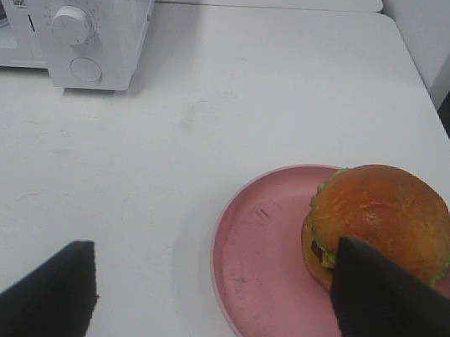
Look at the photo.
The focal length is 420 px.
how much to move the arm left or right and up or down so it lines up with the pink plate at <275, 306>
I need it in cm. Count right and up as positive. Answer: +5.4, -16.6
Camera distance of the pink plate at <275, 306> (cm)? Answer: 34.9
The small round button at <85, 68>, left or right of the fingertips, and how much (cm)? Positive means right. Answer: -14.5
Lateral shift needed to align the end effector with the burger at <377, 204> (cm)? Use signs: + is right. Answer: +11.5
